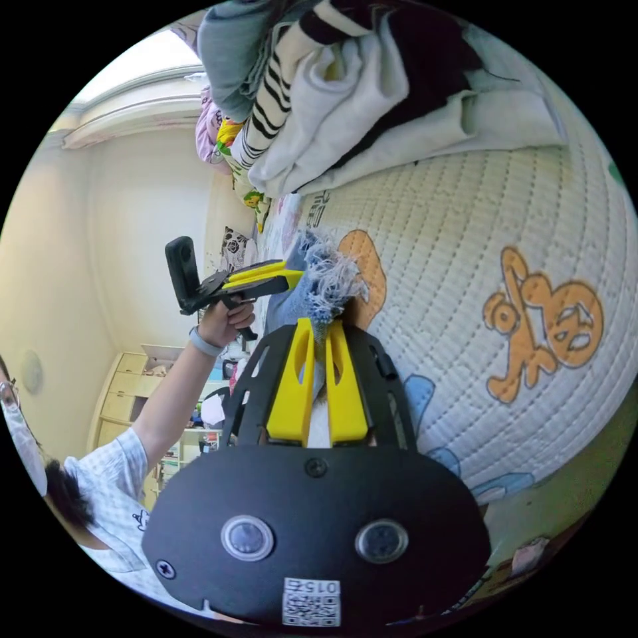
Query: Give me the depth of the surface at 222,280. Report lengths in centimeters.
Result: 24.3cm
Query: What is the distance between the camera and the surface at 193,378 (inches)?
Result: 10.7in
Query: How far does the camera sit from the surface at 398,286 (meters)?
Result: 0.097m
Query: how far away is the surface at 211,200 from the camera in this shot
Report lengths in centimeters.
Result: 138.1cm
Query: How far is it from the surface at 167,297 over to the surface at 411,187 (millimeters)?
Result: 2722mm
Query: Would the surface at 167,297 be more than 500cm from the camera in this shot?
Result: no
